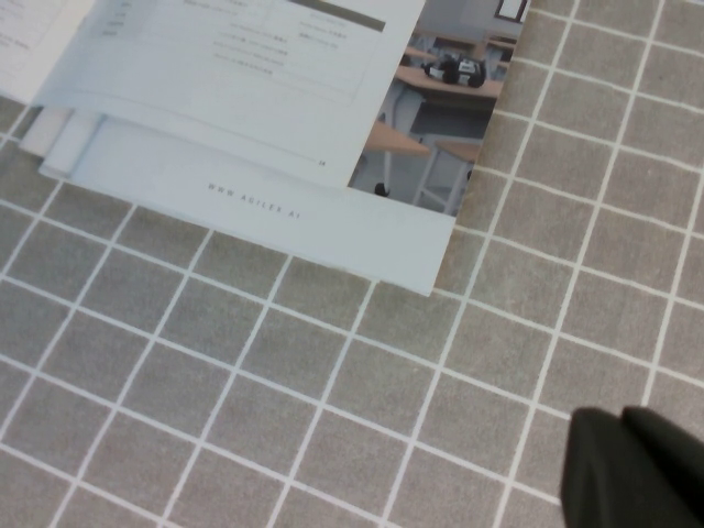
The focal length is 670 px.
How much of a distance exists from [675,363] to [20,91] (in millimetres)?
400

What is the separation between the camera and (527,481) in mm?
315

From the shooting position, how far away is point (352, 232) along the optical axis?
14.08 inches

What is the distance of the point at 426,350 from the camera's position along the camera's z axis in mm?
340

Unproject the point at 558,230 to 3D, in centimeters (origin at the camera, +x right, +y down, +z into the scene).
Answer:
(11.2, -2.6, 36.0)

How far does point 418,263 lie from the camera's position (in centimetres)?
34.8

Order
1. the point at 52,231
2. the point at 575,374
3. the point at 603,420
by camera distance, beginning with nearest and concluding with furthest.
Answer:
the point at 603,420 → the point at 575,374 → the point at 52,231

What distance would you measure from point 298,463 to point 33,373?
5.79 inches

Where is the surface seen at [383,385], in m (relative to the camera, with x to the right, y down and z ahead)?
(0.017, 0.054, 0.335)

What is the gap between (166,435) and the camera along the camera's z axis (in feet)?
1.09

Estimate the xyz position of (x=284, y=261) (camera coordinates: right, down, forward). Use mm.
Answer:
(-36, -10, 363)

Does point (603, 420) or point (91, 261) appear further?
point (91, 261)

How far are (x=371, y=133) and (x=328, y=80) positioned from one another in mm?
42

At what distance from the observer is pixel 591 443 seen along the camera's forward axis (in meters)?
0.10

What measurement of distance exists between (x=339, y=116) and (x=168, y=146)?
9.8 centimetres

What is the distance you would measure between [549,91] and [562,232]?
0.09m

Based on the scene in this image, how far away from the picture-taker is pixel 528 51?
404 millimetres

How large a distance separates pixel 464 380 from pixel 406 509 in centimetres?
6.8

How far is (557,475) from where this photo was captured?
31.5cm

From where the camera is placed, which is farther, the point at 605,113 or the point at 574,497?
the point at 605,113

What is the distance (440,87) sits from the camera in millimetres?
386

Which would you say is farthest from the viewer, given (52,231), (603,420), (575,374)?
(52,231)
